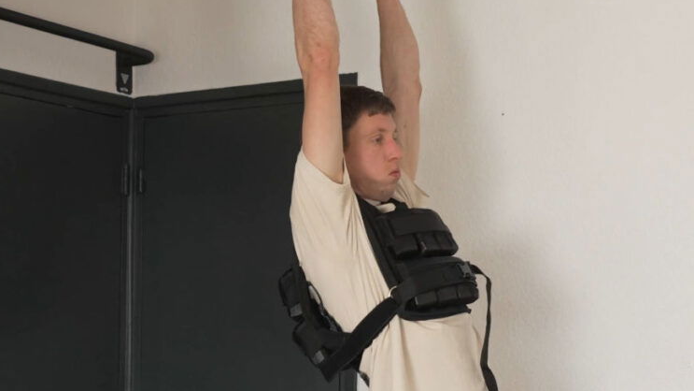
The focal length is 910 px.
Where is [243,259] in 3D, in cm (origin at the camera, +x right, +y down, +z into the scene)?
(-32, 20, 281)

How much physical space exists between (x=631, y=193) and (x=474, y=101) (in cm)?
48

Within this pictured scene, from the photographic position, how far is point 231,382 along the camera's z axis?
9.21ft

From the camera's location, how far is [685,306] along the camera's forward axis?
2.14 metres

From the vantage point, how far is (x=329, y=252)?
5.97 ft

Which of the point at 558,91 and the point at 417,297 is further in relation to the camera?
the point at 558,91

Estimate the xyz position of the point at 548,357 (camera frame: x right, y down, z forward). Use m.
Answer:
(0.51, 0.41, 2.29)

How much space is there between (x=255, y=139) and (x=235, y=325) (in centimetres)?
57

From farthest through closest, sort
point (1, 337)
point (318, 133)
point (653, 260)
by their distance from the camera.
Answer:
1. point (1, 337)
2. point (653, 260)
3. point (318, 133)

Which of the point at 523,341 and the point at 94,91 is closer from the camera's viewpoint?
the point at 523,341

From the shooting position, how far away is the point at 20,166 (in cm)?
265

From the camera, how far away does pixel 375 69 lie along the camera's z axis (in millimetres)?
2569

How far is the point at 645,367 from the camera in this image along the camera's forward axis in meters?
2.17

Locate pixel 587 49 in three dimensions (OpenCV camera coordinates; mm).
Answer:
(601, -365, 2276)

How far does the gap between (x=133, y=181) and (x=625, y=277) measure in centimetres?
163

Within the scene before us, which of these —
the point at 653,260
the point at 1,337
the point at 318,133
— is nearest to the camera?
the point at 318,133

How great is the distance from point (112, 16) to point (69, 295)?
0.91 metres

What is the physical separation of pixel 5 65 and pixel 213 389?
1146mm

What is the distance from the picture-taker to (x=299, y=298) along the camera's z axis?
1.90m

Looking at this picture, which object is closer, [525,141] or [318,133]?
[318,133]

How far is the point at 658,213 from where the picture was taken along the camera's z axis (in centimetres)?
218

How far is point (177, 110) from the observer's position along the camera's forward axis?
2.97 meters

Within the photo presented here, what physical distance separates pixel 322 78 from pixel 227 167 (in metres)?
1.13
